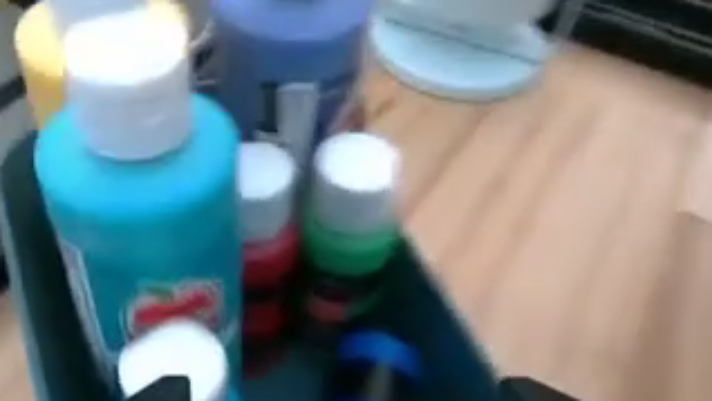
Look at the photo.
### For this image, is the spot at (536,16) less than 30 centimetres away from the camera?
no

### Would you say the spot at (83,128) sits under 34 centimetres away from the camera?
yes

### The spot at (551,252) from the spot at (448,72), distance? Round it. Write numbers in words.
thirteen centimetres

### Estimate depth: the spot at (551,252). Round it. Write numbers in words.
thirty-six centimetres

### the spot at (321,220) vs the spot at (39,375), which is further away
the spot at (321,220)

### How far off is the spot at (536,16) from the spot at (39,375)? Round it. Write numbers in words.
thirty-four centimetres

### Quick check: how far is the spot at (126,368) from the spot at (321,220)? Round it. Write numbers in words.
eight centimetres

